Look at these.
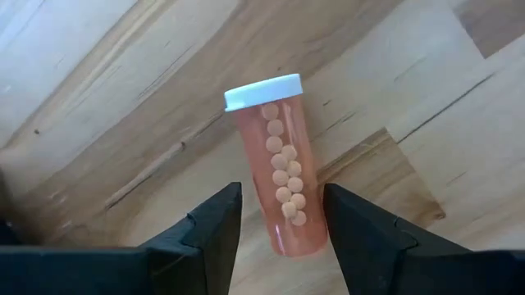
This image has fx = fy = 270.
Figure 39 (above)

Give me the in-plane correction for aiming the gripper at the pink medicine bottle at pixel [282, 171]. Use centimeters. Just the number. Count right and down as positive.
(-0.4, -1.7)
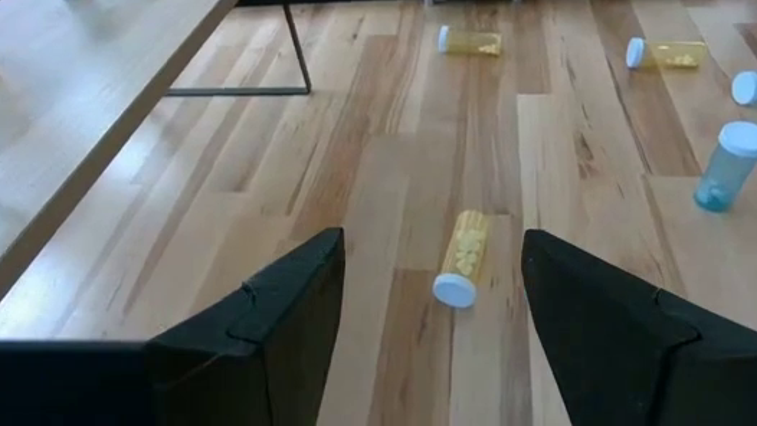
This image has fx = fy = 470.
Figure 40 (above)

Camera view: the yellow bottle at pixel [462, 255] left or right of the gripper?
right
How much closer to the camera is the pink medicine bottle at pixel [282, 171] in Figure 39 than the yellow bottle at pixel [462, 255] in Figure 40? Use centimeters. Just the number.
22.0
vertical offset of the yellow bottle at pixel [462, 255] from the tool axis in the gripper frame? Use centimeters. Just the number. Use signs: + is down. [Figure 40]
+10.4
